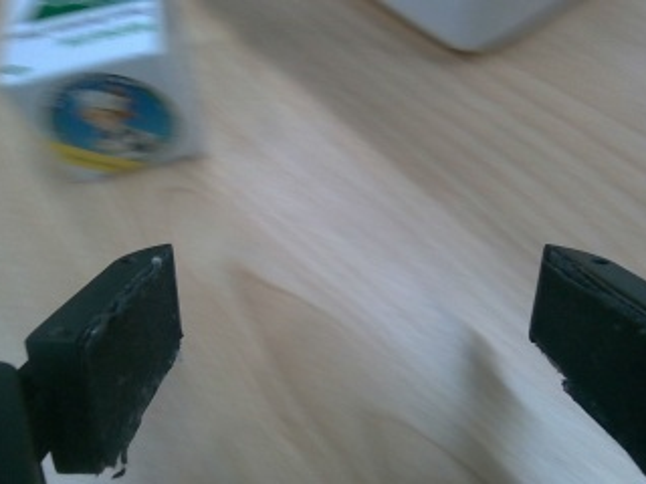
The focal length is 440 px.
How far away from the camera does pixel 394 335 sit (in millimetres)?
125

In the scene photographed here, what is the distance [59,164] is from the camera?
16.1cm

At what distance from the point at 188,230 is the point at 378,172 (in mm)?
67

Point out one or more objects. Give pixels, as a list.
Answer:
- bin (469, 19)

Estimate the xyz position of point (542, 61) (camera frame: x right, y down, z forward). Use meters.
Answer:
(0.085, -0.070, 0.170)

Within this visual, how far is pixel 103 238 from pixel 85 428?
0.313 feet

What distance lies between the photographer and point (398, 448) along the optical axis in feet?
0.369

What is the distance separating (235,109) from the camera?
16.7 centimetres

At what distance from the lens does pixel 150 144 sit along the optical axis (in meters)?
0.151

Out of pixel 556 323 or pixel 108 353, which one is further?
pixel 556 323

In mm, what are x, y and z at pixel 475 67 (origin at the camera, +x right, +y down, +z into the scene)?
(59, -68, 170)

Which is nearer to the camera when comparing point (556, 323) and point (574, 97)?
point (556, 323)

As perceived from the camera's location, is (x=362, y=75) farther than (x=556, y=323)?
Yes

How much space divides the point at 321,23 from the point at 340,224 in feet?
0.327

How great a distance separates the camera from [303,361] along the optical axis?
123 mm

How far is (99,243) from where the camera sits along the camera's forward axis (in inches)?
5.70

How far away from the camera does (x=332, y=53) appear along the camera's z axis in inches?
7.03

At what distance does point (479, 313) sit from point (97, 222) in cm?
12.7
